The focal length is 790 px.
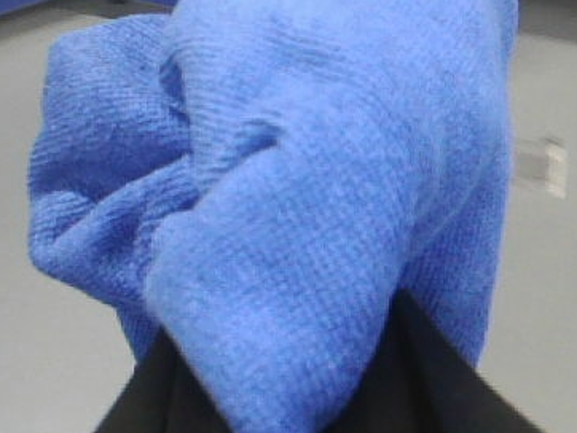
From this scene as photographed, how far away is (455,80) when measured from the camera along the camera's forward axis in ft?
0.37

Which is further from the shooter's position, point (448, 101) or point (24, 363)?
point (24, 363)

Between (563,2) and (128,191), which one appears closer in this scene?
(128,191)

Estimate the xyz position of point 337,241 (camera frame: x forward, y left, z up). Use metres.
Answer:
(0.093, -0.006, -0.003)

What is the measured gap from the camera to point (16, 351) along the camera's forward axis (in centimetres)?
118.8

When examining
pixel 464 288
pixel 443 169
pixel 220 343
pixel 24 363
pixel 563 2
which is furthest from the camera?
pixel 563 2

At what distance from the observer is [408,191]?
10.1 cm

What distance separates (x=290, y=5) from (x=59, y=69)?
42mm

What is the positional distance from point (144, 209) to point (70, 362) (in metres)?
1.13

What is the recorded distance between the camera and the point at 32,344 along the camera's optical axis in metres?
1.19

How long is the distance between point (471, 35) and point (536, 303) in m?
1.24

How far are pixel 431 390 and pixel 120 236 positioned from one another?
0.175 ft

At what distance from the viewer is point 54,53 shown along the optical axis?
12.8 cm

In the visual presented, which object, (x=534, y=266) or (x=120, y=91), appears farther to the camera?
(x=534, y=266)

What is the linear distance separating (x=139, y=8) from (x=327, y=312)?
5.522 feet

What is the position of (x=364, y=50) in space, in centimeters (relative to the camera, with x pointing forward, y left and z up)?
(10.3, -1.0, 2.2)

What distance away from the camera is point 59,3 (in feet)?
5.47

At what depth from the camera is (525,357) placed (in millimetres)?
1229

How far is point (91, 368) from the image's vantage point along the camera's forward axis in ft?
3.87

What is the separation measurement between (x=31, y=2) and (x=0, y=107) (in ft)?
0.78

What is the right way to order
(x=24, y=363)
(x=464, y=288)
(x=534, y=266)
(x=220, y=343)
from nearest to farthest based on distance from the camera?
(x=220, y=343), (x=464, y=288), (x=24, y=363), (x=534, y=266)

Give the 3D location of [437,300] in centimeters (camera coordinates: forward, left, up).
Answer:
(13.1, -2.4, -1.4)

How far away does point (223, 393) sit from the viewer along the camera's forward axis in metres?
0.09
